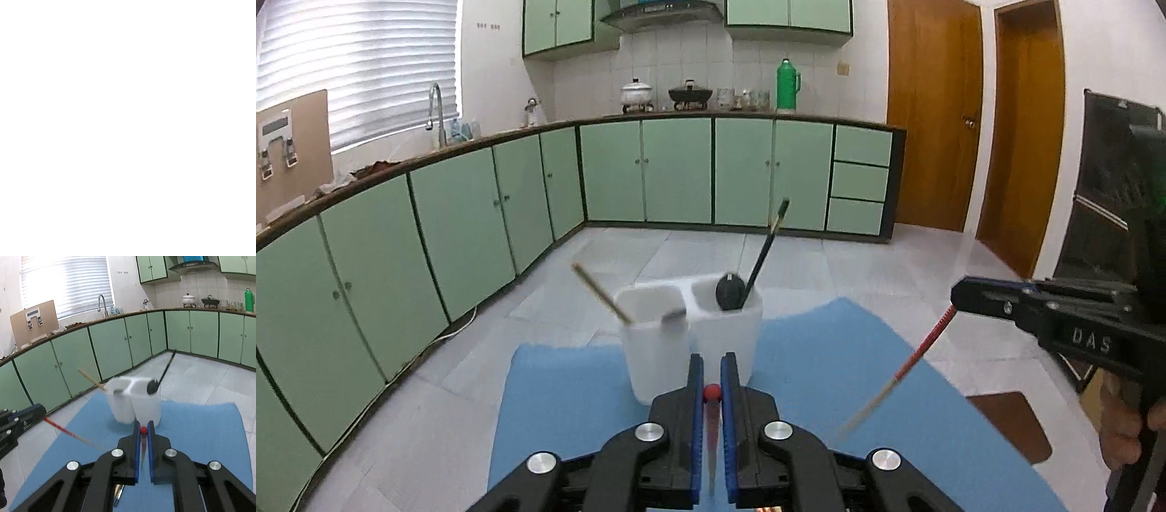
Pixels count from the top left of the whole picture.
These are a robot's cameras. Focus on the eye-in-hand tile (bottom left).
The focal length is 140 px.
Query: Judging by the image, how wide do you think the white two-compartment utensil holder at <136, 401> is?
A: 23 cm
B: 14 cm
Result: B: 14 cm
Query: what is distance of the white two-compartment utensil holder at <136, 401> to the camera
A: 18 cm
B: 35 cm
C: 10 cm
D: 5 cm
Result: B: 35 cm
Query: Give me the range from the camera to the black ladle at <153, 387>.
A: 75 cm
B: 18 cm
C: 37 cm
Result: C: 37 cm
